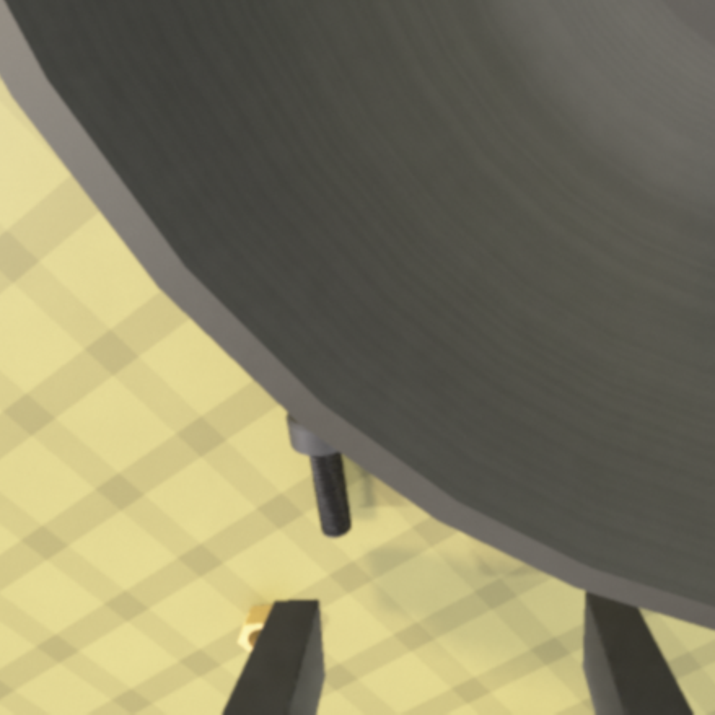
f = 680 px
Check whether the bolt near (324, 479) sits less than 0.061 meters away from the jaw tips. Format: JSON
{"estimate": true}
Does the hand's line of travel pass point (544, 622) at a distance of 0.04 meters or less? Format: JSON
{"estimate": true}
Find the left/right offset of point (227, 583) relative to the tips of the gripper. Answer in m. No need to be exact. Format: JSON Positive means right.
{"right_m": -0.05}
To line the hand up with point (240, 396), how far left or right, and how far up or down, in m? No need to be exact. Format: JSON Count right and up as positive.
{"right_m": -0.04, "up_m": 0.04}
